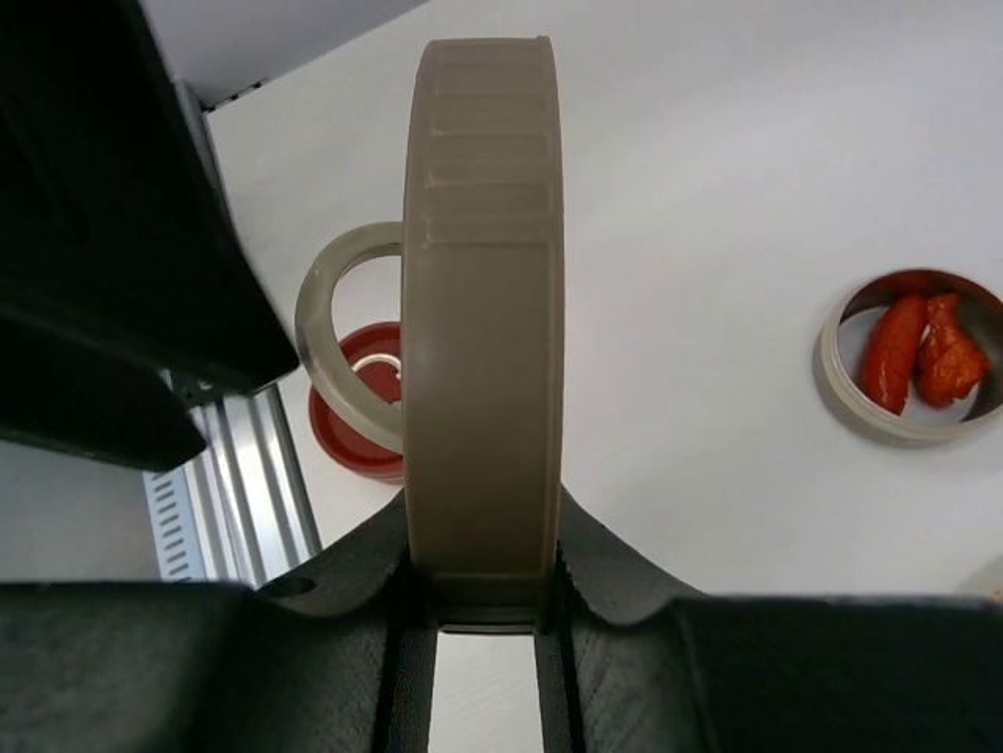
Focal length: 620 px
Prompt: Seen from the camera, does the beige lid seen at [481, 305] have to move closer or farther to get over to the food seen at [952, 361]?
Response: farther

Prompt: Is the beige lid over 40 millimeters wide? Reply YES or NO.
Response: NO

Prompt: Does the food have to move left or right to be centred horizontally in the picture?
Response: left

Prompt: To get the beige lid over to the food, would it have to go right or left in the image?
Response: right

